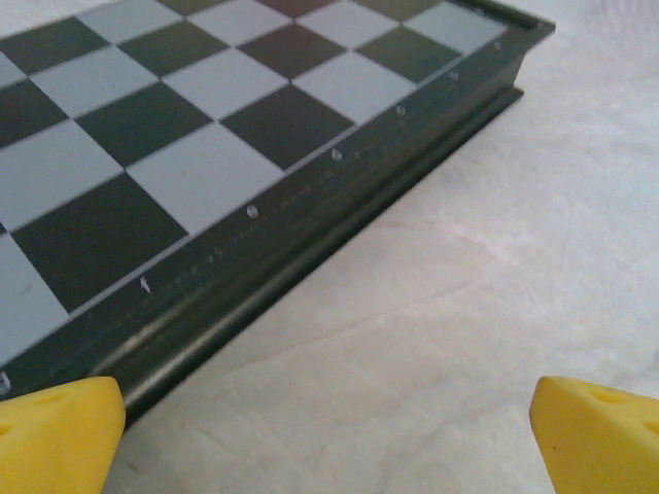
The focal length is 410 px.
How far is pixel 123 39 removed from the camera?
194 millimetres

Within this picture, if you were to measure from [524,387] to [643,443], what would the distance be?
8.5cm

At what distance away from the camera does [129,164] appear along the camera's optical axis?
144 mm

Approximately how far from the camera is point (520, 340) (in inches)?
5.99

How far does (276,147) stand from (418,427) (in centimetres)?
11.0

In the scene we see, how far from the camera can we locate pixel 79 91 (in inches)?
6.63

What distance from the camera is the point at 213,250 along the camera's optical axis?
0.123 m

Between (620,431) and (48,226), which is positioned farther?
(48,226)

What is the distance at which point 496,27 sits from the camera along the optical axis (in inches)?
8.38

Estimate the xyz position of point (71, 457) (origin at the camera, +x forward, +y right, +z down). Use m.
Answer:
(0.076, -0.048, 0.040)

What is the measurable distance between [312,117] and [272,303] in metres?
0.075

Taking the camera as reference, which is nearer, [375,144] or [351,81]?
[375,144]

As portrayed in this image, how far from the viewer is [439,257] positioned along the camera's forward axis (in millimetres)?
174

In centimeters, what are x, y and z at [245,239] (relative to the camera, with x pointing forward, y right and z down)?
(12.7, -2.4, -0.3)

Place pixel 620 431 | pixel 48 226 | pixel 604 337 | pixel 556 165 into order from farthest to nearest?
pixel 556 165 > pixel 604 337 > pixel 48 226 > pixel 620 431

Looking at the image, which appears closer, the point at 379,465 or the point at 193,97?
the point at 379,465

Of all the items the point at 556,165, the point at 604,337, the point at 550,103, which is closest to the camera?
the point at 604,337

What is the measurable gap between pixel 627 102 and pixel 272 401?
0.898 feet

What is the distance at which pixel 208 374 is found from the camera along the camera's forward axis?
0.141 meters

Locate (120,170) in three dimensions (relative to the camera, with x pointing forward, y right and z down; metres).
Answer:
(0.141, -0.071, -0.027)

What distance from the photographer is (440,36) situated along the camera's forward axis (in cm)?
20.5

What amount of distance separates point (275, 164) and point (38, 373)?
0.307 feet

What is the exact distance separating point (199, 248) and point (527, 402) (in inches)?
4.79
